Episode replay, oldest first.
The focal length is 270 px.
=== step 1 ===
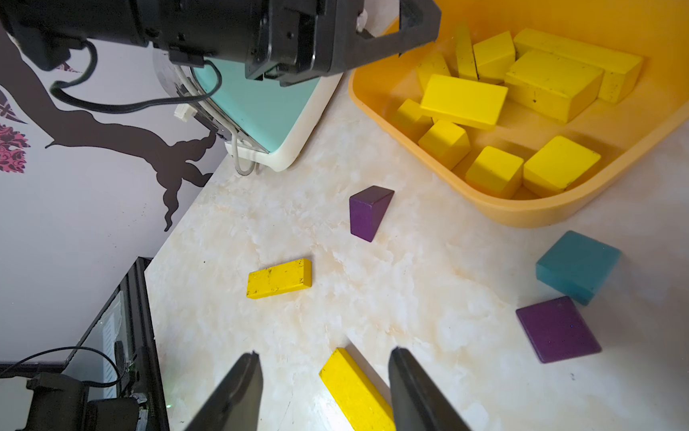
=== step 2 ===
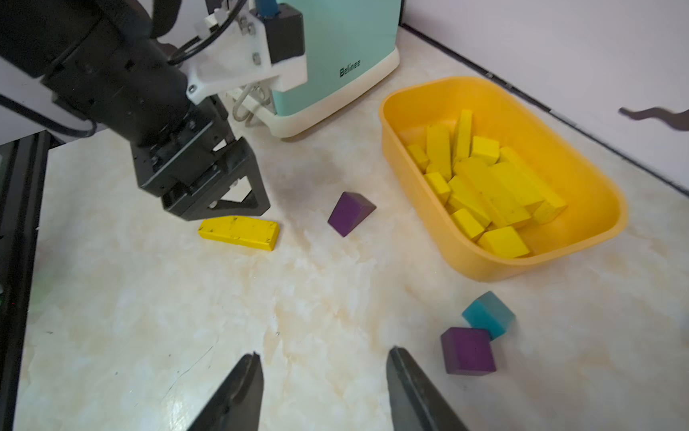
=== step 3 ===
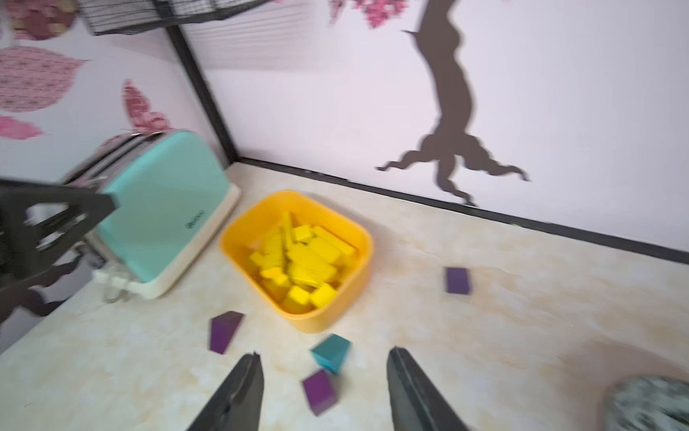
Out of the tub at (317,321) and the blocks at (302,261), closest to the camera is the tub.
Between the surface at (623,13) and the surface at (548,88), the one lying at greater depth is the surface at (548,88).
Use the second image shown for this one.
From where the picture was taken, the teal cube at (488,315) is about 233 millimetres away.
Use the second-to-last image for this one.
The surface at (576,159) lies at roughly 289 millimetres from the camera.
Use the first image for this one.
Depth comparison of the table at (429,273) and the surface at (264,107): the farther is the surface at (264,107).
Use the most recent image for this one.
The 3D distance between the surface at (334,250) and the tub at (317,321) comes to 122 millimetres.
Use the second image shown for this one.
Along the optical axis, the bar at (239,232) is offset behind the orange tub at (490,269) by 51 millimetres.
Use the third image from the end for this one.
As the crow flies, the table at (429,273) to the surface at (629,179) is 149 millimetres.
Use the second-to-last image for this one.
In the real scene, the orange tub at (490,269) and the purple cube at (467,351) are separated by 69 millimetres, point to point.
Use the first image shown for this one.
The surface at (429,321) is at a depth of 231 millimetres.
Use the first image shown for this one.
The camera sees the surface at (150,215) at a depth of 538 millimetres.
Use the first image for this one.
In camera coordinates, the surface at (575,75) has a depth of 218 millimetres.
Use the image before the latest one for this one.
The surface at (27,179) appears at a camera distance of 364 millimetres.
